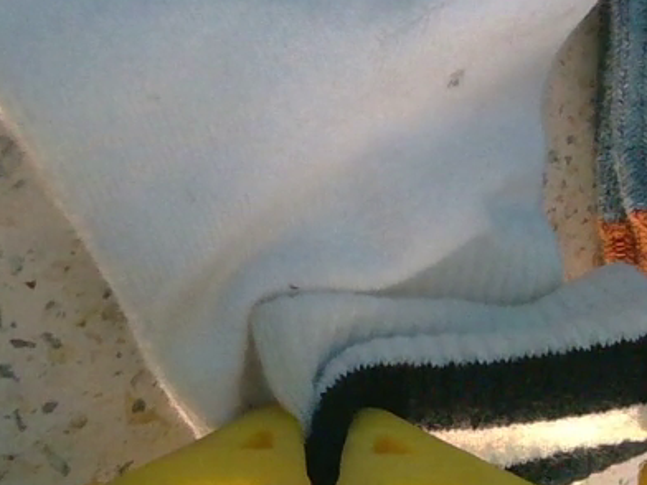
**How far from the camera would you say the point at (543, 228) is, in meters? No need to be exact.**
0.12 m from the camera.

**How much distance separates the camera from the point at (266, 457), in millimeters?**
I'd say 76 mm.

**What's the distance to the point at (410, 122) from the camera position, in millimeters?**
About 101 mm.

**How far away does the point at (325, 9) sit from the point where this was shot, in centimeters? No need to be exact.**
I'd estimate 9 cm.

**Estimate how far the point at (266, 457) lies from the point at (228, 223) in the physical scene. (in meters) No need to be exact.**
Estimated: 0.03 m.

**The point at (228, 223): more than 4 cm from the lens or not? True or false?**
true

